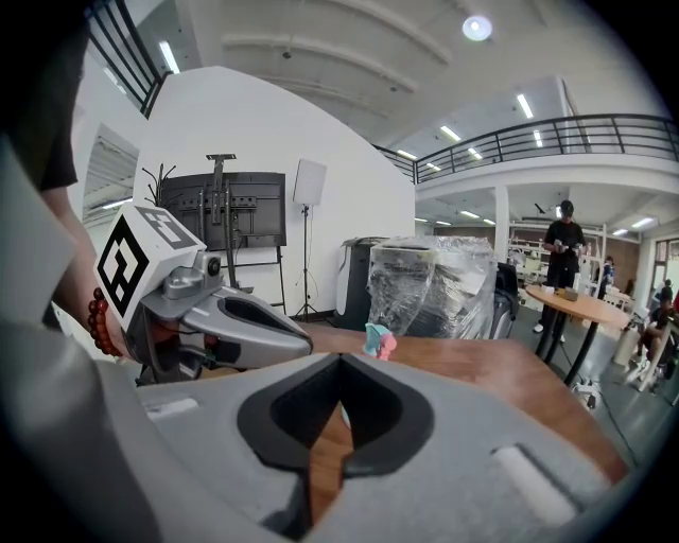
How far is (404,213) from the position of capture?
2.30 metres

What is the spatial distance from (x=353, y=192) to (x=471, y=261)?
1575mm

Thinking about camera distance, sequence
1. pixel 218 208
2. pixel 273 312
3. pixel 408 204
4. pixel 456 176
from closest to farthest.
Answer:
1. pixel 273 312
2. pixel 218 208
3. pixel 408 204
4. pixel 456 176

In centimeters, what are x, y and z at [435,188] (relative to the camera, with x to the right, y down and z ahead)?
(237.5, -212.9, 346.4)

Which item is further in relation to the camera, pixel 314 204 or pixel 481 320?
pixel 314 204

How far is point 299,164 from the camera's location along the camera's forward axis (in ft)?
3.80

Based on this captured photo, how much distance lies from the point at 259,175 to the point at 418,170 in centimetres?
446.1

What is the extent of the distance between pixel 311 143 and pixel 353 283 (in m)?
1.52

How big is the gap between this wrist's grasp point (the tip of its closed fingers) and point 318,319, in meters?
1.76

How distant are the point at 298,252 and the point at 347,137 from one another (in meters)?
1.53

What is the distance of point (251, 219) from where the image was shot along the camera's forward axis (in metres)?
1.18

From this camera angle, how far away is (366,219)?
1.91 m

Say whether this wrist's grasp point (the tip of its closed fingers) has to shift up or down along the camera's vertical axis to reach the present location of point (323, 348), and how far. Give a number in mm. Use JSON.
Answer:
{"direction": "down", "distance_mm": 160}

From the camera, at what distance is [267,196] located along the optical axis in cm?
121.5

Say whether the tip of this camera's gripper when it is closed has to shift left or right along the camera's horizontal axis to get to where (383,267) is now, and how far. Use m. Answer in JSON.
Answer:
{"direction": "right", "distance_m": 0.203}

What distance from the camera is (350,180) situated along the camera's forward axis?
67.79 inches

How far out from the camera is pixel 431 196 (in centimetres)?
364.4

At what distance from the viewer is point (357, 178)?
5.785ft

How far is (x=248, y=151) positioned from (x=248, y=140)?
0.12 meters

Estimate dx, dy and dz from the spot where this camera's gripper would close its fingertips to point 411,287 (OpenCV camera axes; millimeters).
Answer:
(269, 6, 470)

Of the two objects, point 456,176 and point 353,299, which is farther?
point 456,176

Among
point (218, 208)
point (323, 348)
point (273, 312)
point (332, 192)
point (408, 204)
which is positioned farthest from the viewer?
point (408, 204)

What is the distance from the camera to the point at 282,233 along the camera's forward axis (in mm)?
1333

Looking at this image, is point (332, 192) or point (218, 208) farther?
point (332, 192)

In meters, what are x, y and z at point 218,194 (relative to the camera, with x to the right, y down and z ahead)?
(-0.935, -0.589, 0.972)

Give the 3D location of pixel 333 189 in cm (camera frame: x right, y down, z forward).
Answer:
(-8.5, -89.8, 162.4)

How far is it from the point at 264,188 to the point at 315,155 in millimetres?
692
